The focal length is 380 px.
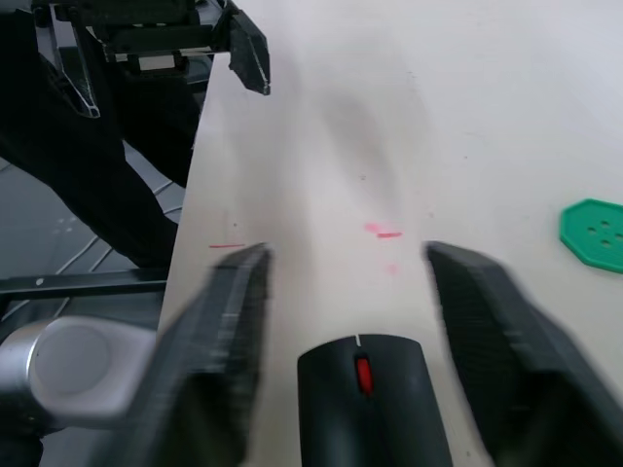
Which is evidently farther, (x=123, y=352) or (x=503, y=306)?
(x=123, y=352)

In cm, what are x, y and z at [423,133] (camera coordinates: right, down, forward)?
(8.0, -6.8, 26.5)

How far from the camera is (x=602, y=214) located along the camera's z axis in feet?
0.69

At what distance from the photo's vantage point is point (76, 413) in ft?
1.10

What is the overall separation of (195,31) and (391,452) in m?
0.24

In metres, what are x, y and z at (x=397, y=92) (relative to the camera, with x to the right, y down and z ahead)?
(0.068, -0.107, 0.292)

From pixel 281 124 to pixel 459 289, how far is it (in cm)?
23.4

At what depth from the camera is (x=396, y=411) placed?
15.0cm

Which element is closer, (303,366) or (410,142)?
(303,366)

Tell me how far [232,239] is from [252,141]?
0.09 m

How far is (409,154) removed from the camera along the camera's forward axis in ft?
0.84

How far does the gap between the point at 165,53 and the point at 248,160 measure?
8.4cm

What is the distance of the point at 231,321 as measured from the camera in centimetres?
6.3

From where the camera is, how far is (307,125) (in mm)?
284

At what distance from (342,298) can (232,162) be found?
13.1 cm

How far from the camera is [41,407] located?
315 millimetres

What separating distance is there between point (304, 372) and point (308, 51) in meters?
0.28

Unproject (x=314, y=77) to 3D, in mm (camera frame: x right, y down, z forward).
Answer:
(5, -127, 315)

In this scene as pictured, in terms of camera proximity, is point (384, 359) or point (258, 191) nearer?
point (384, 359)

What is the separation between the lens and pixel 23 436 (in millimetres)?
313

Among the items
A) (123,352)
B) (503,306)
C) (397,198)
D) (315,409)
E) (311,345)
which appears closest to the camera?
(503,306)

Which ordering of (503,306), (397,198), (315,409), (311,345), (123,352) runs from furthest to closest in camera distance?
(123,352) → (397,198) → (311,345) → (315,409) → (503,306)

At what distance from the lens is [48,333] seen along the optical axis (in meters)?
0.34
